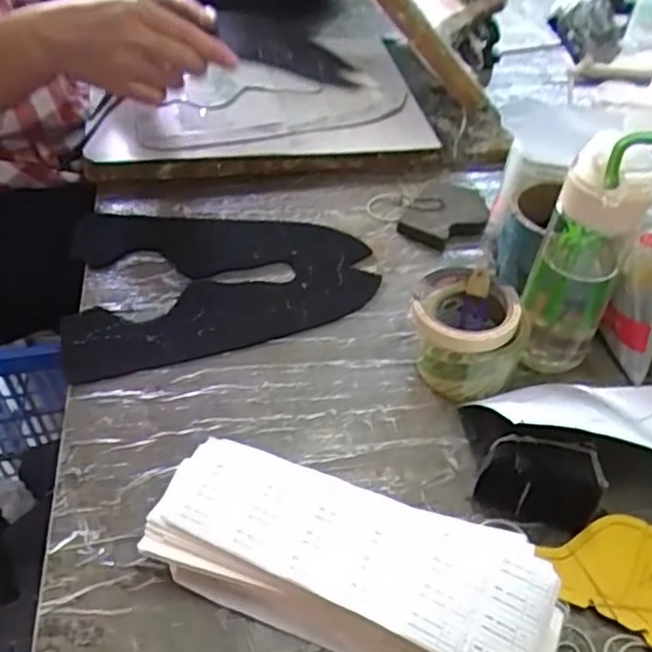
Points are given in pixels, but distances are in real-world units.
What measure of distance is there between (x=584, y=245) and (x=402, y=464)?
0.251m

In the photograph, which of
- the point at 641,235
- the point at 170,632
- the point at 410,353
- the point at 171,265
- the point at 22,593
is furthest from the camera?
the point at 22,593

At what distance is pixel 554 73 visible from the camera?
3.525 feet

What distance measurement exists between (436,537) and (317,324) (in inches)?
10.45

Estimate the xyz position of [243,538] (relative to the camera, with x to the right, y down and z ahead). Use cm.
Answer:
(-5.6, 14.5, 43.8)

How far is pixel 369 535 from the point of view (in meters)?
0.437

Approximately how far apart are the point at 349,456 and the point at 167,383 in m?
0.179

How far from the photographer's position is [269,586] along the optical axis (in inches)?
16.77

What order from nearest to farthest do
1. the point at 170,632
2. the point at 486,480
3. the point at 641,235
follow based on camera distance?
the point at 170,632 < the point at 486,480 < the point at 641,235

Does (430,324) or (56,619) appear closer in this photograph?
(56,619)

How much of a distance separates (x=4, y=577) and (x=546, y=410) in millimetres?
680

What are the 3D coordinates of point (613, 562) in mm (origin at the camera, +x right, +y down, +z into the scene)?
(211, 173, 466)

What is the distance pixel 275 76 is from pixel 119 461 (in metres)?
0.611

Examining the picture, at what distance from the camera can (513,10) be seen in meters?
1.258

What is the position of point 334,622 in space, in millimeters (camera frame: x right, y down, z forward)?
(6, 196, 422)

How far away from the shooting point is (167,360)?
60.2cm

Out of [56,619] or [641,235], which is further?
[641,235]

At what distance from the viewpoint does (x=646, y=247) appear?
1.805 feet

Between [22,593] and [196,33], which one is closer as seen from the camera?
[196,33]

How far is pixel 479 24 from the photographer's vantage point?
33.43 inches

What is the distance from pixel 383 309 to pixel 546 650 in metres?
0.349

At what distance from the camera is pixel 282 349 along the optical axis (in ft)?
2.035

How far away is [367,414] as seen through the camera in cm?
56.7
